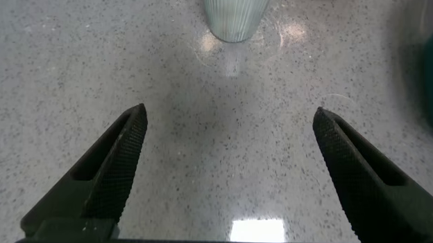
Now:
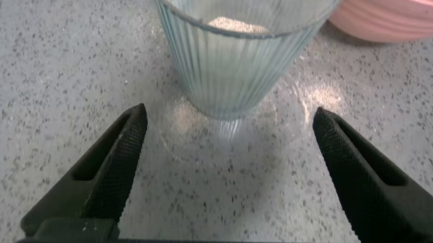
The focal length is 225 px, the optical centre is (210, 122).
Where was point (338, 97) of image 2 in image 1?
[302, 31]
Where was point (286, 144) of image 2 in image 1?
[267, 58]
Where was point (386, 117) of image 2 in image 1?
[331, 43]
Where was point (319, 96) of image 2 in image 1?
[291, 30]
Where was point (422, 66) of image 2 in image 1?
[361, 12]
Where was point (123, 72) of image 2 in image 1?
[171, 14]
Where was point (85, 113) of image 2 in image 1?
[150, 39]
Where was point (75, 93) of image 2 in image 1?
[143, 27]
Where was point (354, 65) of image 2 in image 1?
[316, 10]
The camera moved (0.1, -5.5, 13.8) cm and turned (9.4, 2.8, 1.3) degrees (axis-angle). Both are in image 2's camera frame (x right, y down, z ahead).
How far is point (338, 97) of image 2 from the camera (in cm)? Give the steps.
Same point in image 1: (302, 31)
Lens distortion: small
Corrected for the turn = (302, 31) rotated by (-9.4, -2.8, -1.3) degrees = (284, 71)
Parallax in x = 284 - 338 = -54 px
Pixels from centre = 284 - 210 = 74 px
Depth = (focal length × move right - pixels from centre × move ahead) / parallax = (225 × 0.1 - 74 × 13.8) / (-54) = (22.5 - 1021.2) / (-54) = -998.7 / (-54) = 18.5 cm
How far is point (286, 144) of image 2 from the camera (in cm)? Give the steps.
Same point in image 1: (267, 58)
Lens distortion: small
Corrected for the turn = (267, 58) rotated by (-9.4, -2.8, -1.3) degrees = (253, 96)
Parallax in y = 96 - 144 = -48 px
Pixels from centre = 96 - 122 = -26 px
Depth = (focal length × move down - pixels from centre × move ahead) / parallax = (225 × (-5.5) - (-26) × 13.8) / (-48) = (-1237.5 - (-358.8)) / (-48) = -878.7 / (-48) = 18.3 cm
